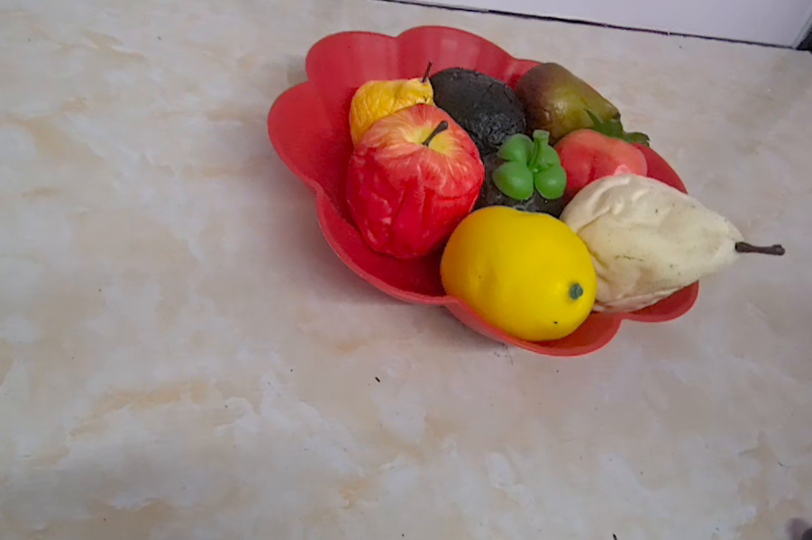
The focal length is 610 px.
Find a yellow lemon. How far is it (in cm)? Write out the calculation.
Location: (519, 266)
Edge pixels: (455, 230), (590, 310)
Size in pixels = √((590 − 455)² + (310 − 230)²) = 157 px
Real size ≈ 7.1 cm
Depth = focal length × real size ÷ size in pixels = 610 × 7.1 ÷ 157 = 27.6 cm
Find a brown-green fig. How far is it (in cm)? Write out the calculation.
Location: (561, 102)
Edge pixels: (523, 77), (587, 127)
Size in pixels = √((587 − 523)² + (127 − 77)²) = 81 px
Real size ≈ 5.0 cm
Depth = focal length × real size ÷ size in pixels = 610 × 5.0 ÷ 81 = 37.7 cm
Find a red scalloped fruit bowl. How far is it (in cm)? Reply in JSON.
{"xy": [351, 57], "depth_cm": 38.6}
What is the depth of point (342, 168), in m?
0.363
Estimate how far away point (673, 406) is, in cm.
33.6
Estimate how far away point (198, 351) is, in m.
0.288
